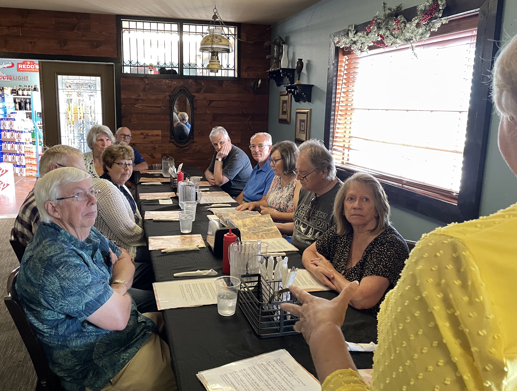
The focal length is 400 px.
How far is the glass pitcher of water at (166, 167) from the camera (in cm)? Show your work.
Edges: (169, 156), (169, 177)
True span ≈ 23.4 cm
Span in the image = 177 - 156 = 21 px
Depth = focal length × true span / span in the image = 400 × 23.4 / 21 = 445.7 cm
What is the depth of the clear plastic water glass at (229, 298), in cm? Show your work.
Edges: (227, 275), (227, 315)
True span ≈ 13.7 cm
Span in the image = 315 - 275 = 40 px
Depth = focal length × true span / span in the image = 400 × 13.7 / 40 = 137.0 cm
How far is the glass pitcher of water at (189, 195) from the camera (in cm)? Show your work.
Edges: (184, 180), (184, 209)
True span ≈ 20.9 cm
Span in the image = 209 - 180 = 29 px
Depth = focal length × true span / span in the image = 400 × 20.9 / 29 = 288.3 cm
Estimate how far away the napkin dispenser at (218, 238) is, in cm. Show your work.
Edges: (219, 221), (219, 257)
True span ≈ 17.4 cm
Span in the image = 257 - 221 = 36 px
Depth = focal length × true span / span in the image = 400 × 17.4 / 36 = 193.3 cm
